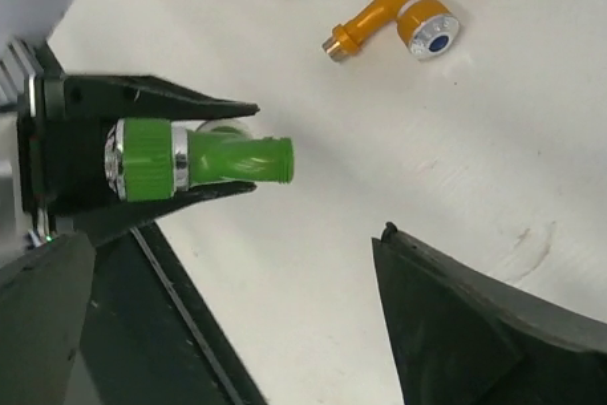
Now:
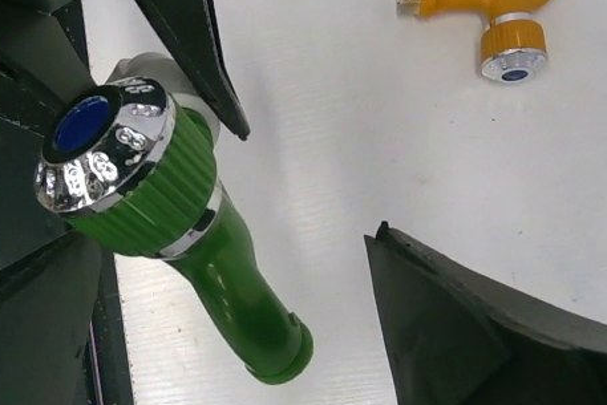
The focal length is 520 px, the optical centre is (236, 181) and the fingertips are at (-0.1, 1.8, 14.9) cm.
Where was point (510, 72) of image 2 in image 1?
[432, 43]
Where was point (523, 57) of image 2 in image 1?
[429, 28]
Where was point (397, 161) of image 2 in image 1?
[403, 163]
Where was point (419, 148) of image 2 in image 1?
[413, 142]
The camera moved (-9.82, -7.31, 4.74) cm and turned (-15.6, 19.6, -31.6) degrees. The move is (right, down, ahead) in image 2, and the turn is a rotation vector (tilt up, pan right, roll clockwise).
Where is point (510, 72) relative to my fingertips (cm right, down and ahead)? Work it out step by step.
Same point in image 1: (432, 43)
Lens distortion: small
With the camera's turn undone = (432, 43) rotated by (15.6, -19.6, 31.6) degrees = (341, -16)
Disparity in x = 341 - 510 = -169 px
Pixels from centre = 341 - 236 = 105 px
Depth = (focal length * move right - pixels from centre * move ahead) / disparity = (520 * (-9.82) - 105 * 4.74) / (-169) = (-5106.4 - 497.7) / (-169) = -5604.1 / (-169) = 33.2 cm
Right of the camera: about 17.7 cm
Down from the camera: about -7.1 cm
Offset = (right, down, depth) - fingertips = (17.7, -7.1, 33.2) - (-0.1, 1.8, 14.9) = (17.8, -8.9, 18.3) cm
Would closing now pinch that exact spot? no
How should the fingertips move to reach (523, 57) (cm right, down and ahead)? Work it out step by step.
Same point in image 1: (429, 28)
Lens distortion: small
With the camera's turn undone = (429, 28) rotated by (15.6, -19.6, 31.6) degrees = (348, -31)
Disparity in x = 348 - 523 = -175 px
Pixels from centre = 348 - 236 = 112 px
Depth = (focal length * move right - pixels from centre * move ahead) / disparity = (520 * (-9.82) - 112 * 4.74) / (-175) = (-5106.4 - 530.88) / (-175) = -5637.28 / (-175) = 32.2 cm
Right of the camera: about 18.0 cm
Down from the camera: about -7.8 cm
Offset = (right, down, depth) - fingertips = (18.0, -7.8, 32.2) - (-0.1, 1.8, 14.9) = (18.1, -9.6, 17.3) cm
Would closing now pinch that exact spot? no
